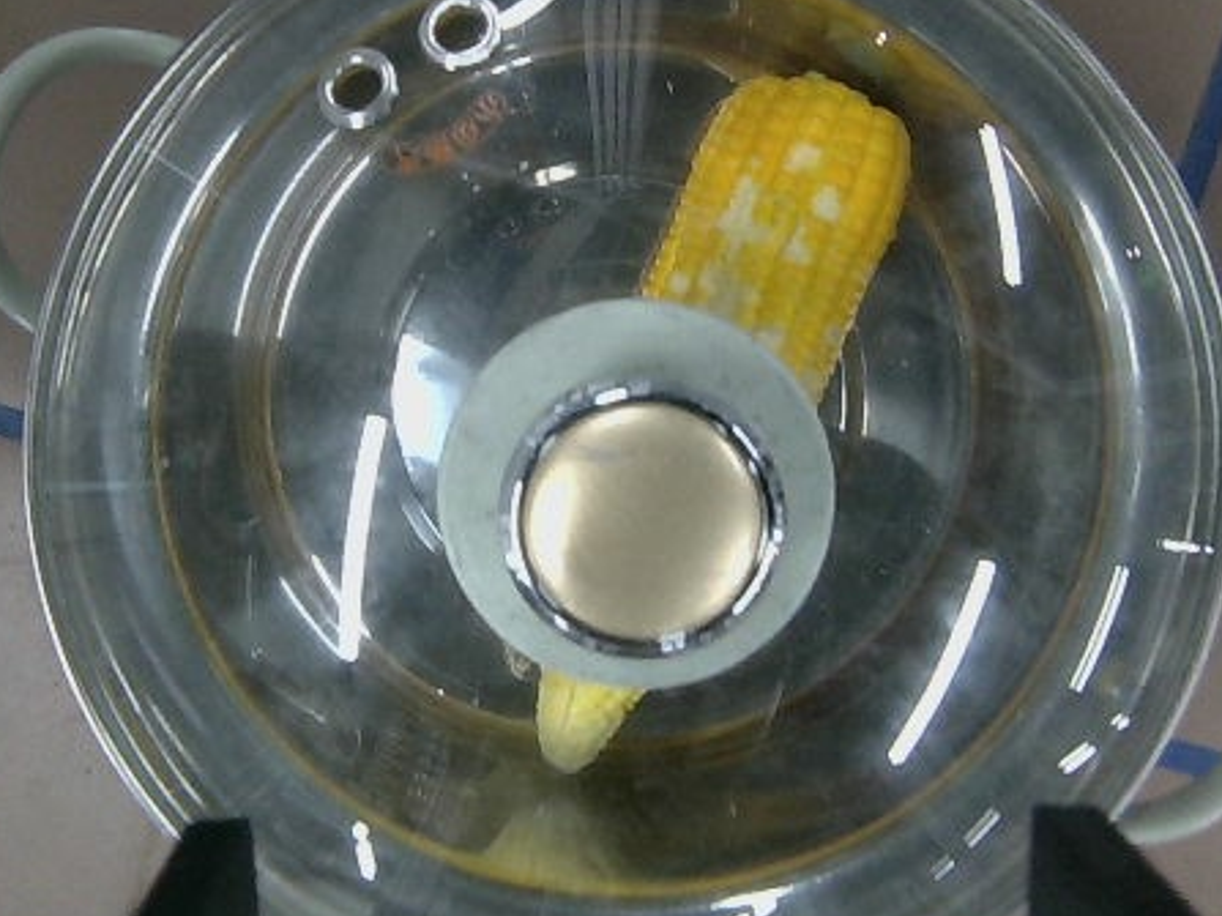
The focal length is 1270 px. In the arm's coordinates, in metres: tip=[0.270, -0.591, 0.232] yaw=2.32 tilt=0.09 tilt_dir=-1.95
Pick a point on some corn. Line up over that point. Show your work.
Corn: at (791, 200)
Going straight down, the gripper lands at: (609, 540)
Gap right in the image: about 0.041 m
Gap up in the image: about 0.093 m
Image right, in the arm's axes = (cos(yaw), sin(yaw)) = (cos(2.32), sin(2.32)) = (-0.681, 0.732)
Image up, in the arm's axes = (-sin(yaw), cos(yaw)) = (-0.732, -0.681)
Move = gap right * image right + gap up * image up = 0.041 * (-0.681, 0.732) + 0.093 * (-0.732, -0.681) = (-0.096, -0.033) m
Goal = tip + move = (0.270, -0.591) + (-0.096, -0.033) = (0.174, -0.624) m
Distance to move = sqrt((-0.096)^2 + (-0.033)^2) = 0.102 m
Lined up already (within 0.02 m)? 0.102 >= 0.02, so no
